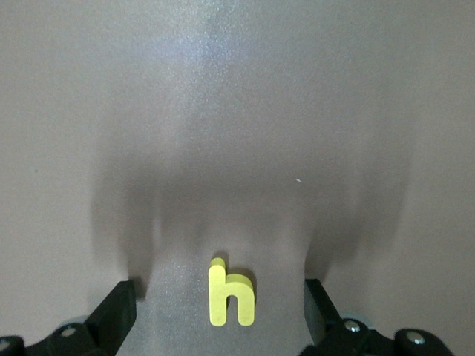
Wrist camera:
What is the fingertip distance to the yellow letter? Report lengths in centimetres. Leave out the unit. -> 2
